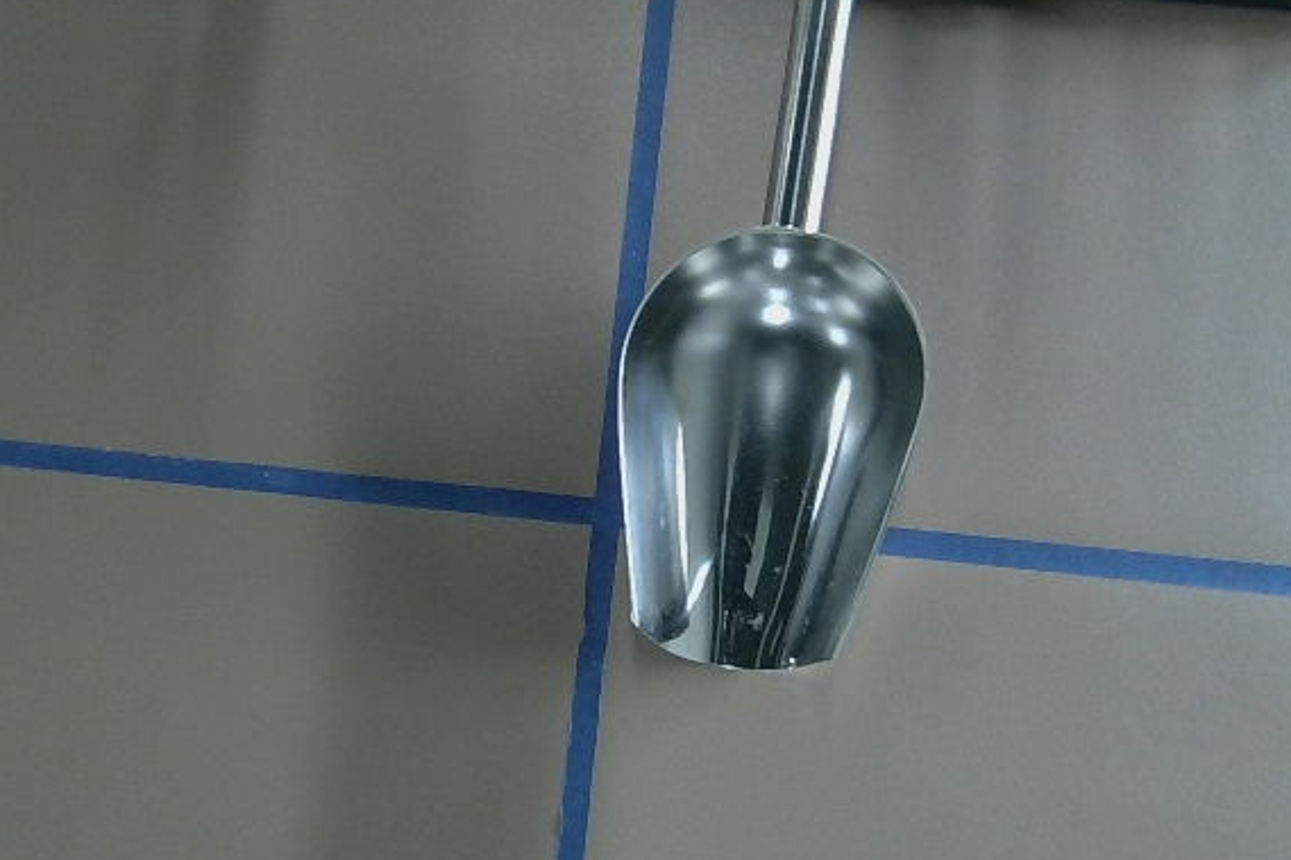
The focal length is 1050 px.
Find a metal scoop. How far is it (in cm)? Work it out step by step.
Location: (774, 368)
Endpoints: (645, 300), (906, 300)
Apparent size = 906 - 645 = 261 px
Actual size: about 8.2 cm
Distance = focal length * actual size / apparent size = 1050 * 8.2 / 261 = 33.0 cm
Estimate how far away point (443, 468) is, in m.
0.38
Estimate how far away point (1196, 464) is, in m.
0.36
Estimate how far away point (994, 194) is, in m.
0.37
